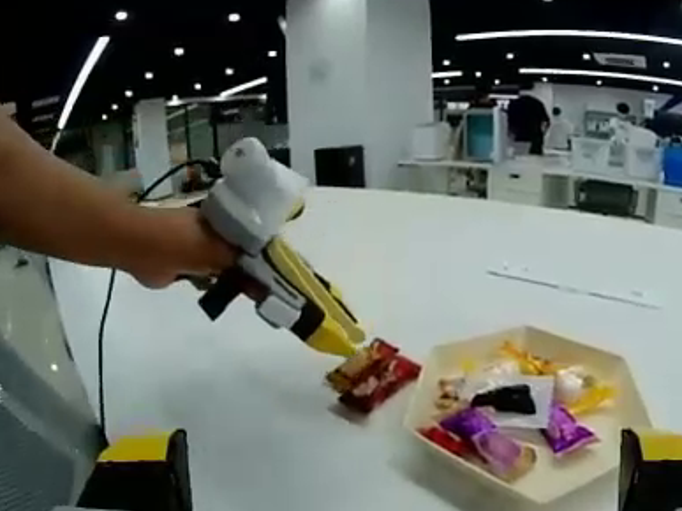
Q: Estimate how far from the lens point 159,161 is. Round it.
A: 5.7 m.
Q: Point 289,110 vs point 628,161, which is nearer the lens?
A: Point 628,161.
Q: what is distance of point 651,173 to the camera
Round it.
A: 1.7 m.
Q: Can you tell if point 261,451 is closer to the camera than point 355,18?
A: Yes.
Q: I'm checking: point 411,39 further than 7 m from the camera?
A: No.
